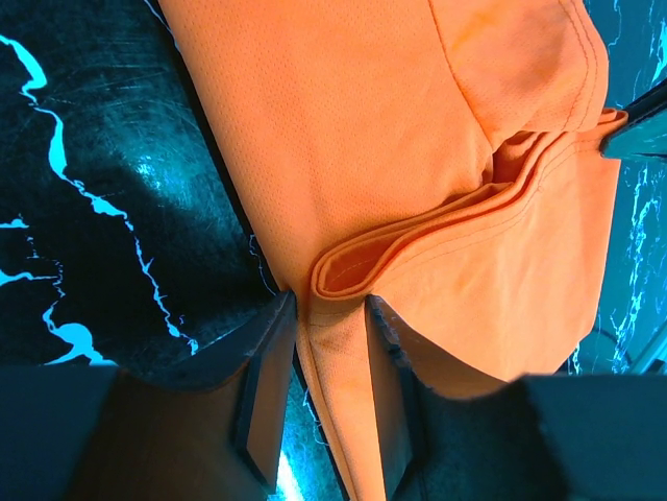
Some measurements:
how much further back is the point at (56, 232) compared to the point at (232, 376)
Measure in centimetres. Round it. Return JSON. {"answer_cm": 3}
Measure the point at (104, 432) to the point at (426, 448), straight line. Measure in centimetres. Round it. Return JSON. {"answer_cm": 4}
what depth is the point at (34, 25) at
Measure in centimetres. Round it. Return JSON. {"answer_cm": 9}
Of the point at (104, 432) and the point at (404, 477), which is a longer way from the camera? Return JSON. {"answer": "point at (404, 477)"}
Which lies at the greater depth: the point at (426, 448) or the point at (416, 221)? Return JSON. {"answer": "point at (416, 221)"}
